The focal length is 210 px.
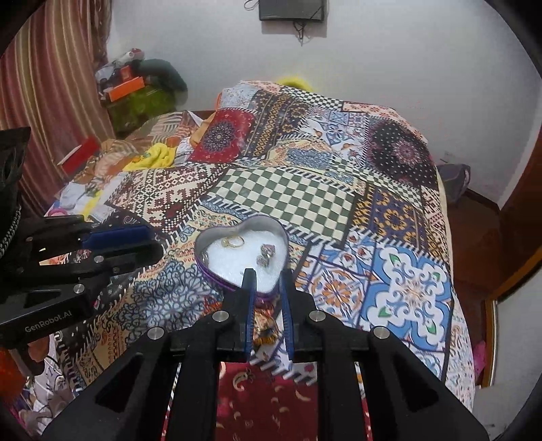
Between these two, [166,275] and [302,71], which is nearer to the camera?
[166,275]

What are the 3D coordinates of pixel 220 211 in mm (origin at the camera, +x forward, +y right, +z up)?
(295, -63, 18)

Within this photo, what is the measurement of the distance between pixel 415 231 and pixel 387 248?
76mm

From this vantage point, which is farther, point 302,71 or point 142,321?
point 302,71

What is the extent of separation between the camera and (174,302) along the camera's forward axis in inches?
7.46

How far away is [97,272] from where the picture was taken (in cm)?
9.2

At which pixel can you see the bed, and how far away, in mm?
(291,200), 299 mm

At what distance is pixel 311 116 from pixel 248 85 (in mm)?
255

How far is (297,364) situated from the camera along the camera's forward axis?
150 mm

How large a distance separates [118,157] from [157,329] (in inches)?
39.10

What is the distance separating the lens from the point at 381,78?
919mm

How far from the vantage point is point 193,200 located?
1.012 ft

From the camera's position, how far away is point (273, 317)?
0.19 meters

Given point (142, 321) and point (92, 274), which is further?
point (142, 321)

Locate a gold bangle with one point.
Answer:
(227, 244)

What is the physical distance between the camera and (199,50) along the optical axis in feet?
3.65

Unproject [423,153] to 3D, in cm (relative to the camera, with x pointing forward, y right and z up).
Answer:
(50.8, 52.1, 23.2)

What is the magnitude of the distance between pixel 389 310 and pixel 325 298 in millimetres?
78

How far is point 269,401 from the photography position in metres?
0.12
